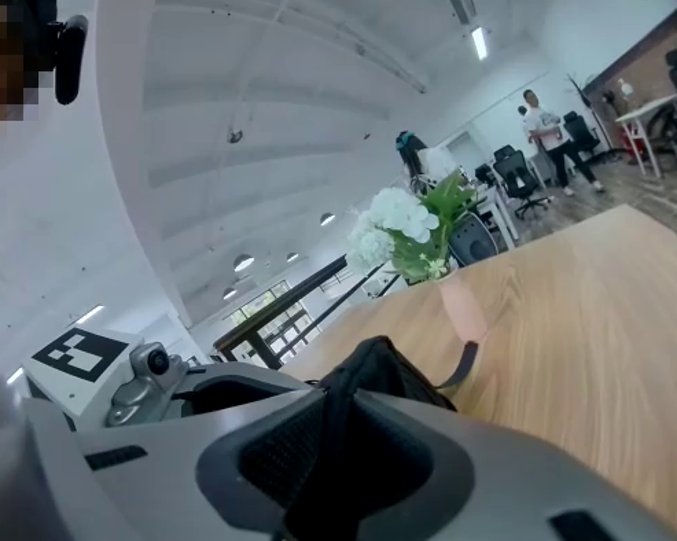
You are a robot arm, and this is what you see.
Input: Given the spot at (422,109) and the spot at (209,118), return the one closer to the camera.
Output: spot at (209,118)
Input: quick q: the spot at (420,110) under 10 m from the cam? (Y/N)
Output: Y
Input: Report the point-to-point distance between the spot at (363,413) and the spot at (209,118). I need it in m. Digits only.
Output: 3.58
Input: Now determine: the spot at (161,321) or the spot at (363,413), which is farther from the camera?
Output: spot at (161,321)
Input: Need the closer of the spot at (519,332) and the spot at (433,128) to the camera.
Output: spot at (519,332)
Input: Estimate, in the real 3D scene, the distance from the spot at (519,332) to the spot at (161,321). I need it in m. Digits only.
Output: 6.05
